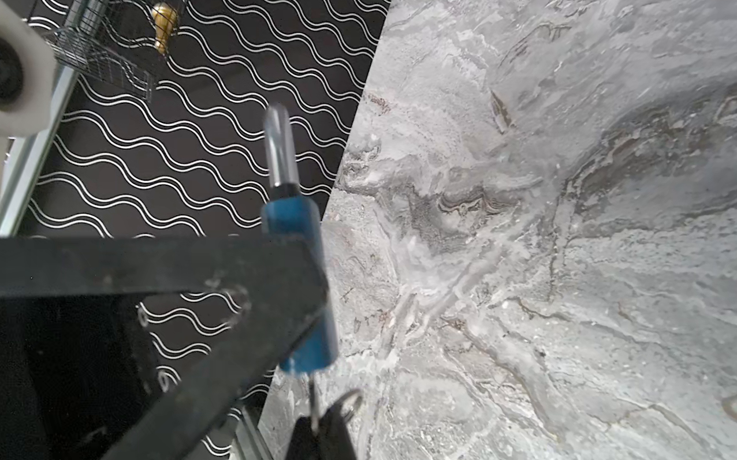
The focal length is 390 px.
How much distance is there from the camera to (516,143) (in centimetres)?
33.1

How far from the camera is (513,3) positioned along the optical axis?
385 millimetres

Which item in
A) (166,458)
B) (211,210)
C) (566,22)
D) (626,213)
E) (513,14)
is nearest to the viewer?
(166,458)

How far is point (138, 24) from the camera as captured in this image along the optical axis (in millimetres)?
491

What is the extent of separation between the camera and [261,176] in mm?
600

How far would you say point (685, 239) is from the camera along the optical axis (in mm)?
222

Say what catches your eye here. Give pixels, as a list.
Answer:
- key (312, 397)

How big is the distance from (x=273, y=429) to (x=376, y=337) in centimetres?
23.0

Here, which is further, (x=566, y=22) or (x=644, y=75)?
(x=566, y=22)

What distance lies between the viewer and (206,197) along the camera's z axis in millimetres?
556

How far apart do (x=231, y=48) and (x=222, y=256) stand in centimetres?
58.8

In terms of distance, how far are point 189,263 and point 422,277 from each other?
31.4 cm

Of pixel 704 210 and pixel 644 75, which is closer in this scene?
pixel 704 210

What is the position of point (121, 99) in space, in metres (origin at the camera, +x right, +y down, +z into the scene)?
(-0.339, -0.167, 0.485)

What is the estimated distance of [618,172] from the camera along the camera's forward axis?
260mm

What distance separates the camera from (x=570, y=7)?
0.328 metres

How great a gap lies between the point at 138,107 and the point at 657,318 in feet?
1.899

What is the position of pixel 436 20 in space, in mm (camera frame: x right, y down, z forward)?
(81, -246, 491)
